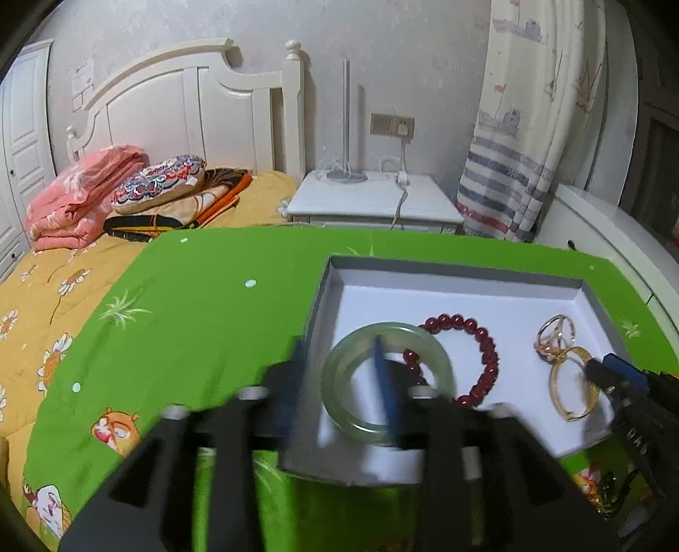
Operator: Which is nearer to us in this shot, the point at 246,210 or the point at 166,437?
Robot: point at 166,437
Operator: how far away is the point at 247,267 from the camera in this shot
Measure in centimetres. Just the number.
Robot: 25.8
Operator: Is it more than 50 centimeters from the camera to the point at 308,82?
Robot: Yes.
Operator: Tell me how far into the scene the point at 351,175 sits, measured from the camera. Measure in centimetres. Just the number.
Robot: 92.1
Operator: What's the range from the camera to the point at 336,126 (centimetres)? Just the number.
Robot: 91.0
Operator: So how far away from us is the point at 322,441 in this picture (centimetres)? Just the number.
Robot: 13.0
Operator: Please give distance of the point at 336,126 from the point at 308,82. Measure in centimetres. Just the number.
Robot: 22.3
